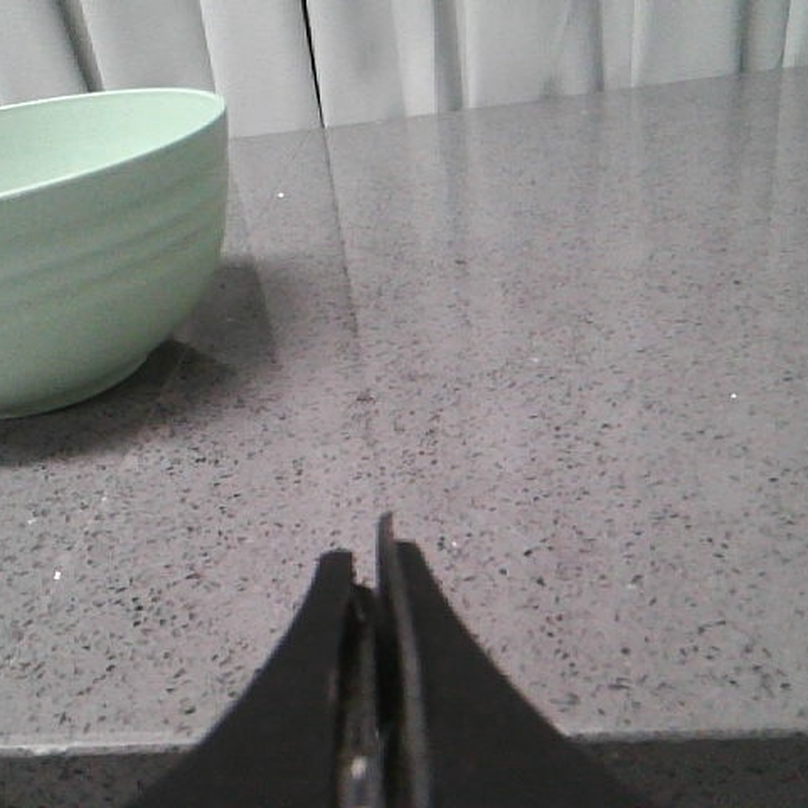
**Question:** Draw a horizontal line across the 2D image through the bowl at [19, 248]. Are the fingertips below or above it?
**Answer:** Below

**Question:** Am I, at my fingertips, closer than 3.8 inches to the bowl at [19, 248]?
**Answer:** No

